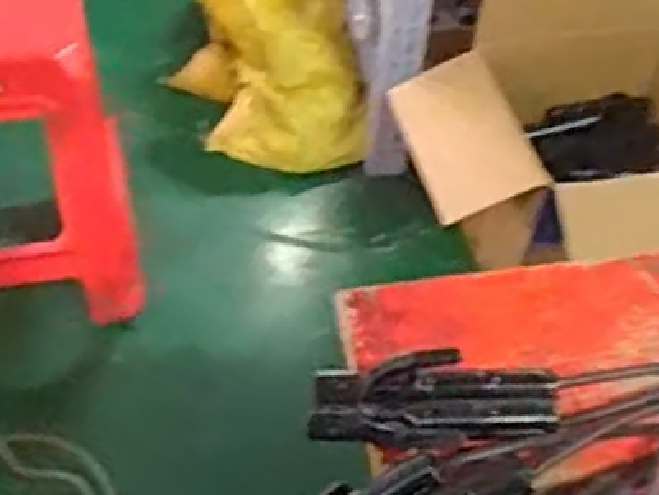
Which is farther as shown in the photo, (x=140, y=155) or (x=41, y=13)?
(x=140, y=155)

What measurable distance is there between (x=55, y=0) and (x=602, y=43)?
973mm

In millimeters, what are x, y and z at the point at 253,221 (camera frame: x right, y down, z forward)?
(-147, -52, 2005)

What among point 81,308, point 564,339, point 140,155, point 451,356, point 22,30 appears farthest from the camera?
point 140,155

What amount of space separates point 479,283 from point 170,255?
0.983m

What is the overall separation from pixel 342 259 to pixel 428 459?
1237 mm

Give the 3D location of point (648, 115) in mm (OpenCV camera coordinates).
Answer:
(612, -253, 1975)

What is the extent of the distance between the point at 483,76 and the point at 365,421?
0.990m

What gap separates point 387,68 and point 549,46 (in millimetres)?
311

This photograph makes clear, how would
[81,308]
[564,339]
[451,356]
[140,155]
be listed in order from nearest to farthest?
[451,356] → [564,339] → [81,308] → [140,155]

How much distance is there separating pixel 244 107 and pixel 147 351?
0.542 meters

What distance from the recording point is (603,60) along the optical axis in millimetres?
1897

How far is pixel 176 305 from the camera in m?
1.752

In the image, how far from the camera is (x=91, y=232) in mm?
1680

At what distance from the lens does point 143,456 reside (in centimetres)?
171.7

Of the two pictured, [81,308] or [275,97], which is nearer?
[81,308]

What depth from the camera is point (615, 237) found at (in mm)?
1548

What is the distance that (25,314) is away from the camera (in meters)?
1.695

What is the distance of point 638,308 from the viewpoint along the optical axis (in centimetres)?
93.7

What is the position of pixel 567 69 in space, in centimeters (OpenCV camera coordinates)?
(44.2, -33.0, 190.2)

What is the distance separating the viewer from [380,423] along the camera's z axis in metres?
0.796

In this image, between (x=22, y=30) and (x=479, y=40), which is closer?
(x=22, y=30)

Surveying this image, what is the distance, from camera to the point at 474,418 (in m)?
0.822
